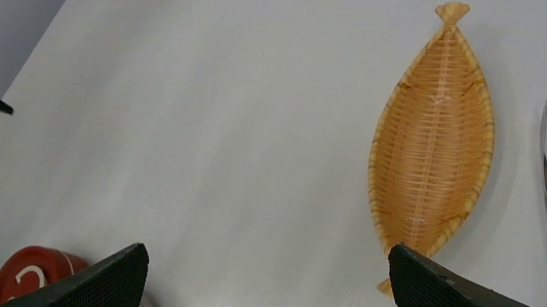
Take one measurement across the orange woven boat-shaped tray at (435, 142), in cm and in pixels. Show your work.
True size ≈ 10.7 cm
Edges: (379, 118), (493, 144)
Size in the image = √((493 - 379)² + (144 - 118)²) = 117 px
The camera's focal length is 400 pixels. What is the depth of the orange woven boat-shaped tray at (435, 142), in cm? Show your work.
Depth = focal length × true size / size in the image = 400 × 10.7 / 117 = 36.6 cm
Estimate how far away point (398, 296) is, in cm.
14.3
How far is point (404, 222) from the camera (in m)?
0.378
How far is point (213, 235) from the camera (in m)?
0.471
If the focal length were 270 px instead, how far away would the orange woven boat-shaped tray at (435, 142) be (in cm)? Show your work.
Depth = focal length × true size / size in the image = 270 × 10.7 / 117 = 24.7 cm
